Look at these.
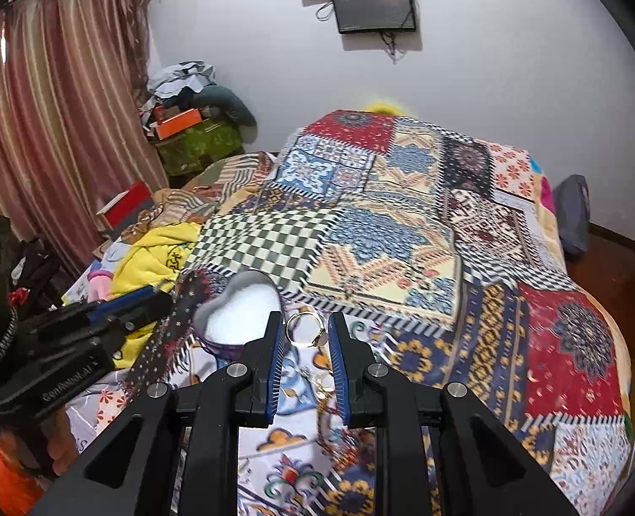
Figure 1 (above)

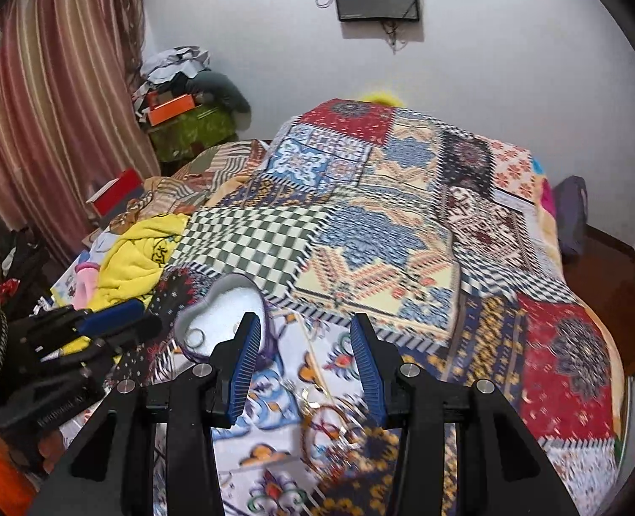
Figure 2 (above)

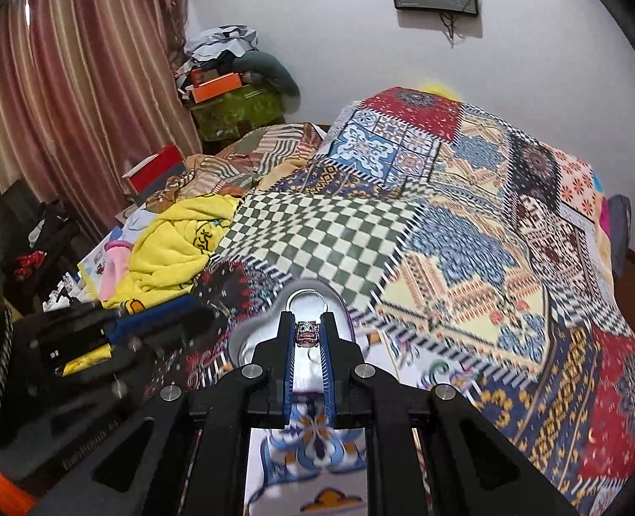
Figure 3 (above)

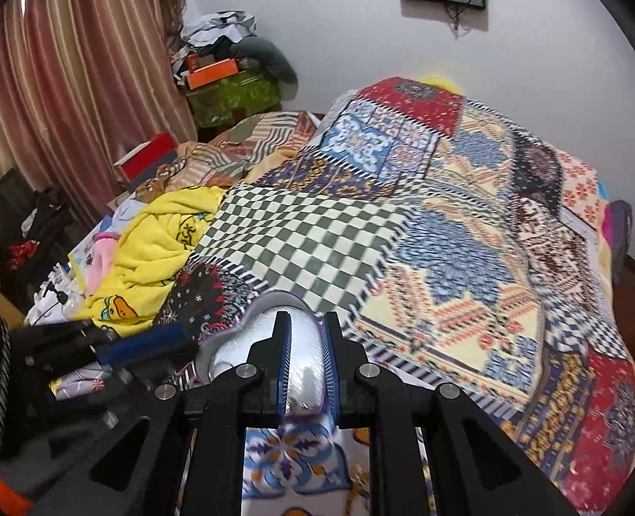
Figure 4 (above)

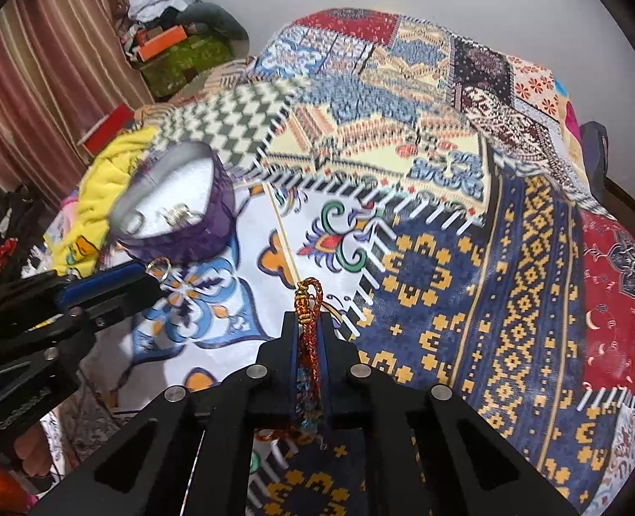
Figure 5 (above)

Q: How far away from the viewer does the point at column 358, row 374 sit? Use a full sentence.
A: The distance between the lens and the point at column 358, row 374 is 0.079 m.
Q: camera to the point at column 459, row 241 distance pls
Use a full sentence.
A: The camera is separated from the point at column 459, row 241 by 0.137 m.
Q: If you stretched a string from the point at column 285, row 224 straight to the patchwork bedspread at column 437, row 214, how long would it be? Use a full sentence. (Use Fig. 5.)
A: Going straight from the point at column 285, row 224 to the patchwork bedspread at column 437, row 214 covers 0.097 m.
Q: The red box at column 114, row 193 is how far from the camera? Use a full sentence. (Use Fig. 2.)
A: The camera depth at the red box at column 114, row 193 is 0.902 m.
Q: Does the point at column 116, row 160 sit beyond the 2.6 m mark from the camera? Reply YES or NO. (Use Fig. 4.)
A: NO
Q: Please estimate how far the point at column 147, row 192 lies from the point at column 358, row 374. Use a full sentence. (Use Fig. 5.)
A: The segment joining the point at column 147, row 192 and the point at column 358, row 374 has a length of 0.206 m.
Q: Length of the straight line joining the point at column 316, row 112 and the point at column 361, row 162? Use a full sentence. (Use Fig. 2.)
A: From the point at column 316, row 112 to the point at column 361, row 162 it is 0.215 m.
